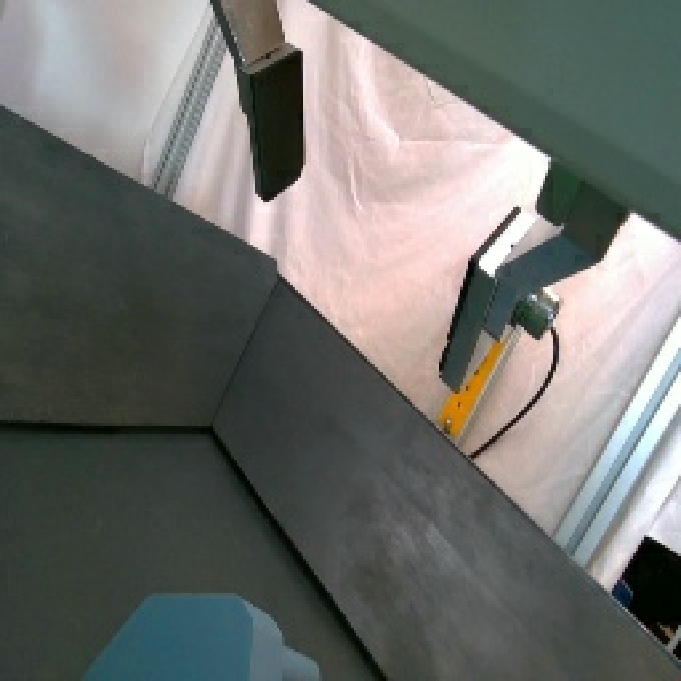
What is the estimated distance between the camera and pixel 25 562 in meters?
0.27

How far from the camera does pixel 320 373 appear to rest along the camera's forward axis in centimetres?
55.1

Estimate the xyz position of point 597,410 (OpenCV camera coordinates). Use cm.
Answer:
(32.7, 6.3, 51.0)

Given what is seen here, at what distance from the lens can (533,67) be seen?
63 mm

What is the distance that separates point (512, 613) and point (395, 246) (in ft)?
1.44

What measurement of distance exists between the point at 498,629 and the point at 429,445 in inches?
6.25

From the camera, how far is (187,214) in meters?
0.52

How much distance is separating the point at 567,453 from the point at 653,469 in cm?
8.8

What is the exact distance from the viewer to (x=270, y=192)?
151mm

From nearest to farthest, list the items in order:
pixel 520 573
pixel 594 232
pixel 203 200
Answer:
1. pixel 594 232
2. pixel 520 573
3. pixel 203 200

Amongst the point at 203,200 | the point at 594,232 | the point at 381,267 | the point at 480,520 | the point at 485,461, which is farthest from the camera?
the point at 203,200

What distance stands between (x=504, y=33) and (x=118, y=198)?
18.04 inches

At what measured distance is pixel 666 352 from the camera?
471 millimetres

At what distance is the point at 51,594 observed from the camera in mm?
263

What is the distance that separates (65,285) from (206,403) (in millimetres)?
184

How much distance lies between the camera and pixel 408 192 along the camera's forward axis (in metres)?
0.70

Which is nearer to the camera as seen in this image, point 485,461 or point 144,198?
point 144,198

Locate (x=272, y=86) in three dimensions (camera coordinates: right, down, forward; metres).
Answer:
(-0.020, -0.065, 0.139)

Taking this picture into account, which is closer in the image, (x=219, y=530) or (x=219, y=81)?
(x=219, y=530)

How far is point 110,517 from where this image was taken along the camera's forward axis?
0.34m

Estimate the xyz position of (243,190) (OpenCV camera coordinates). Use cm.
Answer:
(-18.5, -23.8, 86.4)

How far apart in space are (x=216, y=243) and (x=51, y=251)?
207 mm

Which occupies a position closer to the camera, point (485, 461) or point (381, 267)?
point (485, 461)
